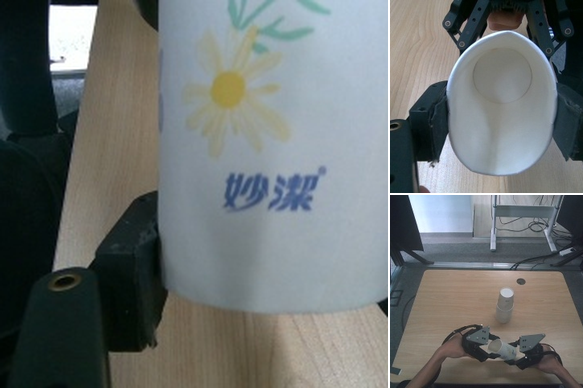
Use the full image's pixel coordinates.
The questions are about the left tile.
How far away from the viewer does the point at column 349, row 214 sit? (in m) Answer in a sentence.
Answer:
The estimated depth of the point at column 349, row 214 from the camera is 0.06 m.
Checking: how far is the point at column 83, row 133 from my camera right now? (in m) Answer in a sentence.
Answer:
In camera coordinates, the point at column 83, row 133 has a depth of 0.22 m.
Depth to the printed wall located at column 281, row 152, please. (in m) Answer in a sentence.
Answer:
The z-distance from the camera to the printed wall located at column 281, row 152 is 0.06 m.
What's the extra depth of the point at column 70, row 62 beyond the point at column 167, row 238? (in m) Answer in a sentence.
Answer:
The point at column 70, row 62 is farther from the camera than the point at column 167, row 238 by 1.17 m.
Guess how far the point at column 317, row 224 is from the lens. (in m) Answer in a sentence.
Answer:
The point at column 317, row 224 sits 0.06 m from the camera.
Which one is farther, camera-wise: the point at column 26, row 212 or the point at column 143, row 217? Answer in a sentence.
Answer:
Between the point at column 26, row 212 and the point at column 143, row 217, the more distant from the lens is the point at column 26, row 212.
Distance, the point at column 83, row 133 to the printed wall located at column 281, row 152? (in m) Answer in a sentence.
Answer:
The point at column 83, row 133 and the printed wall located at column 281, row 152 sit about 0.18 m from each other.
